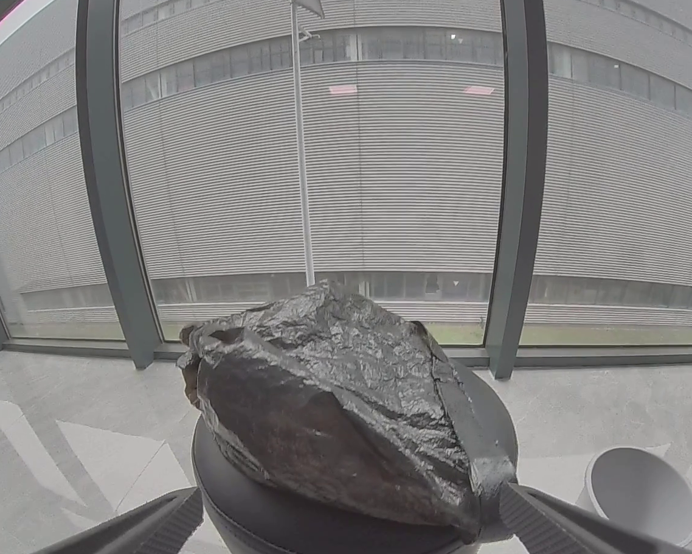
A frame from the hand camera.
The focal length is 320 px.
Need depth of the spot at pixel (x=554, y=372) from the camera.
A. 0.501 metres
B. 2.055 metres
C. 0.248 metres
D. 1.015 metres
D

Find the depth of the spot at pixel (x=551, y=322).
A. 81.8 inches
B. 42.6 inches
B

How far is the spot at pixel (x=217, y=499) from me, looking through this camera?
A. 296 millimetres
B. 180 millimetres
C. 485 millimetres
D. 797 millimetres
B

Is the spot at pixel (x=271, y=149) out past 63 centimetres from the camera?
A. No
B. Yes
B

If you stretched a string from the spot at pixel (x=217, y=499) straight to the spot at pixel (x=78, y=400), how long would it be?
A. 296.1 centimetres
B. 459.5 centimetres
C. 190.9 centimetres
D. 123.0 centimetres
D

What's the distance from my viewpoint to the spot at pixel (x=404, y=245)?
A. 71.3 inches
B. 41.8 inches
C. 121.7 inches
B

